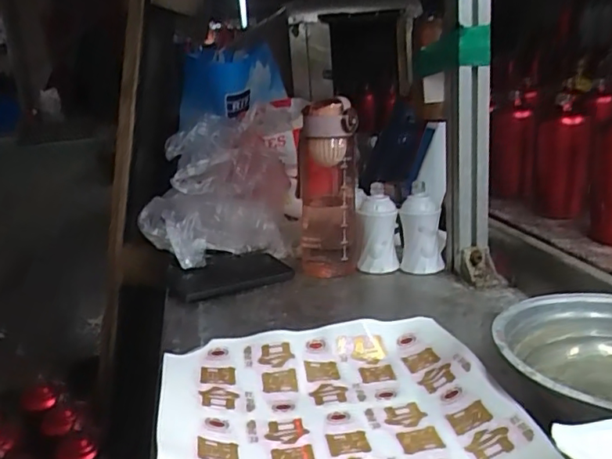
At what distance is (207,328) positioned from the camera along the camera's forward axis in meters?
0.646

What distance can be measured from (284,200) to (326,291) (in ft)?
0.907

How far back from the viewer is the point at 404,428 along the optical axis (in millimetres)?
444

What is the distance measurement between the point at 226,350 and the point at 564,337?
31.9cm

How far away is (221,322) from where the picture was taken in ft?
2.173

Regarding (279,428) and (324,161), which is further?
(324,161)

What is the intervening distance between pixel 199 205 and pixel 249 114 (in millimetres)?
407

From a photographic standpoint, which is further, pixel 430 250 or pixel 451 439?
pixel 430 250

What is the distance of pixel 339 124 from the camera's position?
2.469 feet

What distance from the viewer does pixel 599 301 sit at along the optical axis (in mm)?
547

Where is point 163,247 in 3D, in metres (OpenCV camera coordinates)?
(-0.208, 0.027, 0.835)

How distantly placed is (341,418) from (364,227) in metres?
0.386

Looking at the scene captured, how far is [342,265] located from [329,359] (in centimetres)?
27.1

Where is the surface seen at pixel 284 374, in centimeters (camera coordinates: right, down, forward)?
(-1.9, 13.1, 51.7)

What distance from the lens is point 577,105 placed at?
1.216 meters

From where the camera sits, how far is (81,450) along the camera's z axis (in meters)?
0.793

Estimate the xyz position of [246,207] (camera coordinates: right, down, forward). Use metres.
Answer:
(-0.094, -0.034, 0.904)

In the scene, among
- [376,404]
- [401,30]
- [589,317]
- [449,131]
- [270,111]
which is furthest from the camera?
[401,30]

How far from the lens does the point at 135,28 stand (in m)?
1.104

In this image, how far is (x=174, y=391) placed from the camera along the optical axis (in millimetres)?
472

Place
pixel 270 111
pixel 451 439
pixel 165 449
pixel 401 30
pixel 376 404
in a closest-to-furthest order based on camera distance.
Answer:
1. pixel 165 449
2. pixel 451 439
3. pixel 376 404
4. pixel 270 111
5. pixel 401 30

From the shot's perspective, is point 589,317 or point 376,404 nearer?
point 376,404

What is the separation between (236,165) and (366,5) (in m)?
1.007
